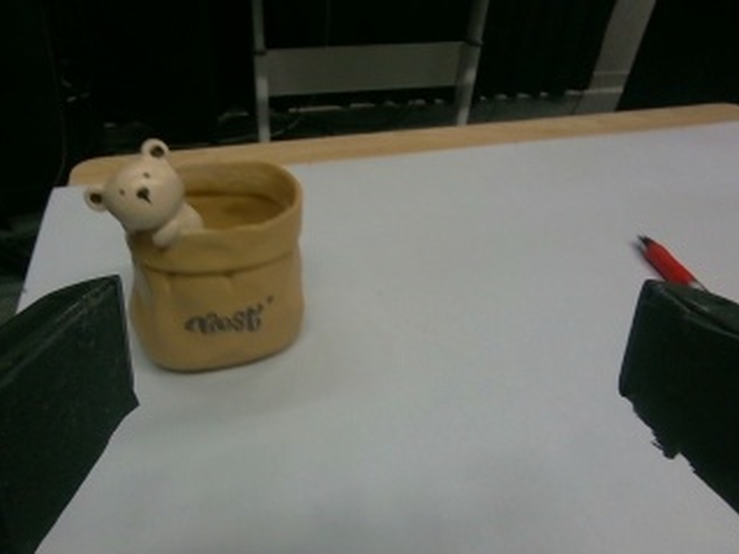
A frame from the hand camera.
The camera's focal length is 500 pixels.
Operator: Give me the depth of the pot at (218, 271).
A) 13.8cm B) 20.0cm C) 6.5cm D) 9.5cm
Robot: B) 20.0cm
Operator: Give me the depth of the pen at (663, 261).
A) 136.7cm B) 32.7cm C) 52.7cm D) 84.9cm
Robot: B) 32.7cm
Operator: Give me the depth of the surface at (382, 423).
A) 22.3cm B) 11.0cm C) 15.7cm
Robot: A) 22.3cm
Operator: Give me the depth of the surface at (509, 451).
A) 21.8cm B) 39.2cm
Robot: A) 21.8cm
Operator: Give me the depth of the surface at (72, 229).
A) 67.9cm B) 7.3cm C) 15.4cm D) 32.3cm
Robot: D) 32.3cm
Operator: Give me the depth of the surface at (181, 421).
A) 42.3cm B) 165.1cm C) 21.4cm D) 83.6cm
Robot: C) 21.4cm
